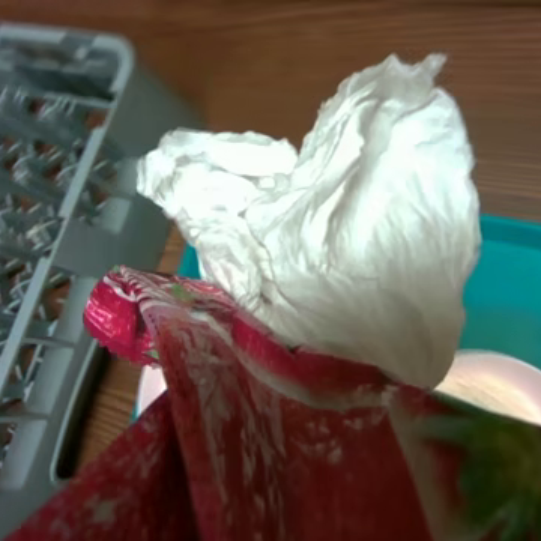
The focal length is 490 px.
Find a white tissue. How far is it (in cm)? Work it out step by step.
Pixel: (331, 230)
Edge pixels: (223, 286), (477, 198)
Apparent size = √((477 − 223)² + (286 − 198)²) = 269 px
Actual size ≈ 7.1 cm
Depth = focal length × actual size ÷ apparent size = 490 × 7.1 ÷ 269 = 12.9 cm
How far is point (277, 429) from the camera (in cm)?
7.8
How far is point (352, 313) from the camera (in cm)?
12.3
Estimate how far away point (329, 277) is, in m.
0.124
